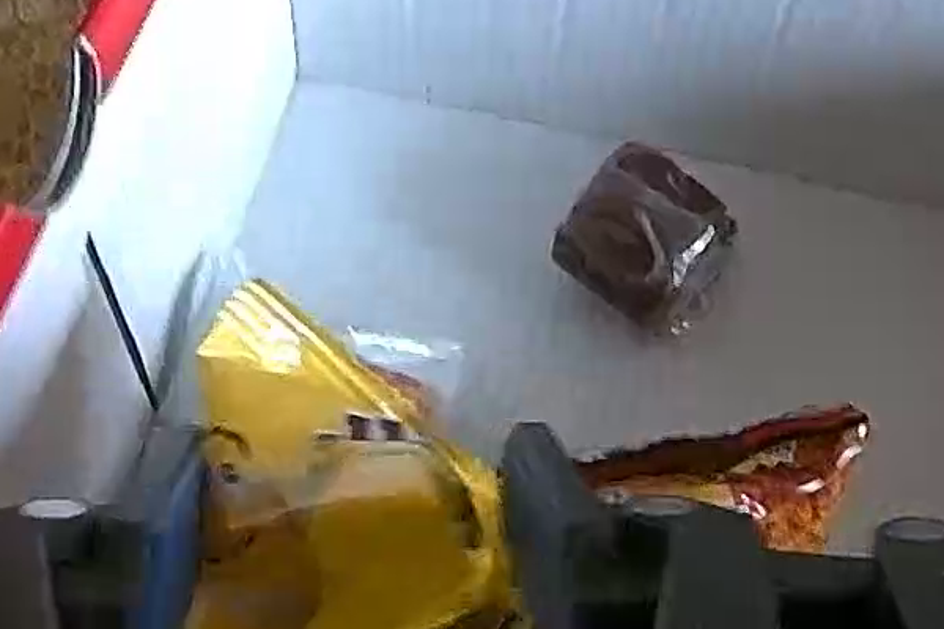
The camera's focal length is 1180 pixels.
If a robot misplaced the yellow packet at x=326, y=478 onto the dark wrapped snack's location, which direction in the image fixes it, left or right?
a: left b: right
Answer: a
If two balls were rolled at equal speed straight from the camera, one to the yellow packet at x=326, y=478 and one to the dark wrapped snack, which object would be hit later, the dark wrapped snack or the yellow packet at x=326, y=478?
a: the yellow packet b: the dark wrapped snack
Answer: b
Reading the photo as a north-up map, which of the dark wrapped snack or the yellow packet at x=326, y=478 would you reach first when walking in from its southern edge?
a: the dark wrapped snack b: the yellow packet
Answer: b
In Hebrew reading order, which of the dark wrapped snack or the yellow packet at x=326, y=478 would be read first?
a: the dark wrapped snack b: the yellow packet
Answer: a
